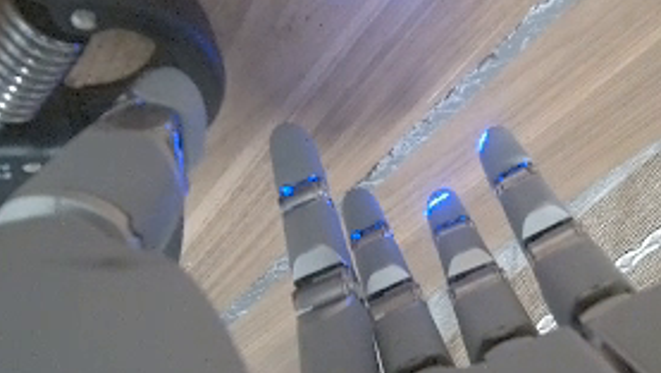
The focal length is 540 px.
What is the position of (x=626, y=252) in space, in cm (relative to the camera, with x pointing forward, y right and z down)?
(41.9, 25.2, 5.1)

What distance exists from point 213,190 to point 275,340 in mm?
263

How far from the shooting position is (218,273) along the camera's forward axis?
0.313 m

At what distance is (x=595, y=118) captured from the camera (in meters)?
0.326

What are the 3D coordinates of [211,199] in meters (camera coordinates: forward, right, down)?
(0.243, -0.050, 0.006)

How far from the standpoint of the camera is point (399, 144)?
261 mm

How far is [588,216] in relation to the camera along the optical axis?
1.465ft

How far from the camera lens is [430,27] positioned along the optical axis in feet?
0.643

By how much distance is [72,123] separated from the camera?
0.157 m

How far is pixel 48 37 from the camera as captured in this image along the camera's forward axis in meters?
0.129

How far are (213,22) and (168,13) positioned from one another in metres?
0.024

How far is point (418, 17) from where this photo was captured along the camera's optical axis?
0.190 m

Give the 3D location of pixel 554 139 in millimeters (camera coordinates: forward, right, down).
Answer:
(329, 145, -27)

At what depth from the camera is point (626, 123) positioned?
35.1 cm

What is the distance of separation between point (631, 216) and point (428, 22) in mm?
322
